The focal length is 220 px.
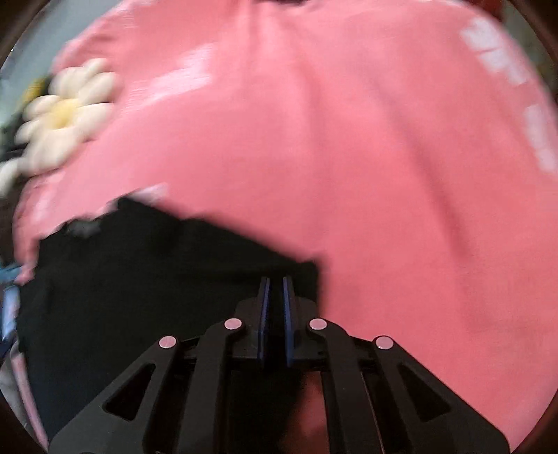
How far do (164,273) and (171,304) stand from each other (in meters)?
0.021

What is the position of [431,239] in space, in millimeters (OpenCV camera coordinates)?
(126, 11, 141)

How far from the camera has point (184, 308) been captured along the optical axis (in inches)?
4.32

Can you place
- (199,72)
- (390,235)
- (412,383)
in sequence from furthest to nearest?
(199,72), (390,235), (412,383)

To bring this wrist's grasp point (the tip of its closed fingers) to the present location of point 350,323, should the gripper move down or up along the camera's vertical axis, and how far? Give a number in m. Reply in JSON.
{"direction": "down", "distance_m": 0.024}

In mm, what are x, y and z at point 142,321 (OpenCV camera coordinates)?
(-84, 59, 103)

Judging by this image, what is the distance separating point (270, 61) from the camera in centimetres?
34.1

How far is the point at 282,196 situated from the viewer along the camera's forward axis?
17.2cm

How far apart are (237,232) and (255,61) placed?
42.2 centimetres

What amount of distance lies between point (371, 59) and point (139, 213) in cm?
32.7

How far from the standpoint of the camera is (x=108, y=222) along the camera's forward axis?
143 mm

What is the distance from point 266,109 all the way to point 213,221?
0.192m

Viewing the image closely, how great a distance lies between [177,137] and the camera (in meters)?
0.242

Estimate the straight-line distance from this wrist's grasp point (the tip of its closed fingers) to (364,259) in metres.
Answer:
0.063

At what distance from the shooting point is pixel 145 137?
268 mm

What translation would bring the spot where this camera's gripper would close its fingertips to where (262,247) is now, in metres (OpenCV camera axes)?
(-0.011, -0.022, 0.016)

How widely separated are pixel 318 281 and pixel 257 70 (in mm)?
411

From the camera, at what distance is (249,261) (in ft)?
0.421

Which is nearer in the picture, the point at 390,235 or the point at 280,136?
the point at 390,235

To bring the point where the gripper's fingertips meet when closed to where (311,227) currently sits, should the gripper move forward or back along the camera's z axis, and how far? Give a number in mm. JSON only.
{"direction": "forward", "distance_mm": 26}

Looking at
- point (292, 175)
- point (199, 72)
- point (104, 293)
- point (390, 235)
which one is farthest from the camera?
point (199, 72)

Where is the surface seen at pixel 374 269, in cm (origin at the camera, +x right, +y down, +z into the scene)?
(6.7, 3.1, 13.5)

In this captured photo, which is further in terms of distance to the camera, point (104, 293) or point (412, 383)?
point (104, 293)

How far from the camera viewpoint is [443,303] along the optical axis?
0.374 ft

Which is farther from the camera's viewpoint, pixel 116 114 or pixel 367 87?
pixel 116 114

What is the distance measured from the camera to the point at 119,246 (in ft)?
0.426

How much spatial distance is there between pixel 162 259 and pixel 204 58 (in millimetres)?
615
